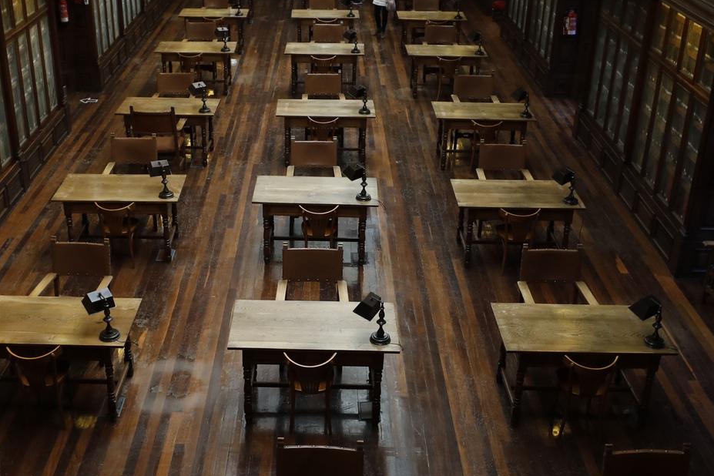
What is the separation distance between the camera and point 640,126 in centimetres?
978

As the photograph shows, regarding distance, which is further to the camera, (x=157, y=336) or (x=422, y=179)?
(x=422, y=179)

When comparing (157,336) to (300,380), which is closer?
(300,380)

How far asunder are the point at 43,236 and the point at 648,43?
670cm

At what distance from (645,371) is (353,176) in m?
3.02

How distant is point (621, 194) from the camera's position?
10.0 metres

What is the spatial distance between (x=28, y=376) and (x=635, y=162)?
6.93 m

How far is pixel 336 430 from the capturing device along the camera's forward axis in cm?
619

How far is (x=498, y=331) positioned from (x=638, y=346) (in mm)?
1092

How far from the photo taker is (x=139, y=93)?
1346 cm

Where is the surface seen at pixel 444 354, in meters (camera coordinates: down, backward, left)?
(0.95, -7.07, -0.71)

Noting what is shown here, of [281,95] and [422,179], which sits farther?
[281,95]

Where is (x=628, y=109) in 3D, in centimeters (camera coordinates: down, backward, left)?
(-149, -1015, -315)

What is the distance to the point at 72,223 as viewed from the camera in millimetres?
8965

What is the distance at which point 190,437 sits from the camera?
6052 millimetres

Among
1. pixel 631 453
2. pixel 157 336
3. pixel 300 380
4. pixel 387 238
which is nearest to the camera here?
pixel 631 453

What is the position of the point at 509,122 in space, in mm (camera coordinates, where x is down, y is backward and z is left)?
(-1367, -10294, -1801)

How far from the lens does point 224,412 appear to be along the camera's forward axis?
6.31m

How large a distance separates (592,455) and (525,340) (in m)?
0.92

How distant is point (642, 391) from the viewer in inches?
255

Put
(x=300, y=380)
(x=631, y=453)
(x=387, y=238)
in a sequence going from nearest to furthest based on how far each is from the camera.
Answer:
(x=631, y=453)
(x=300, y=380)
(x=387, y=238)

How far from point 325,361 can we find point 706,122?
4.33 metres

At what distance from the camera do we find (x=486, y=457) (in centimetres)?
594
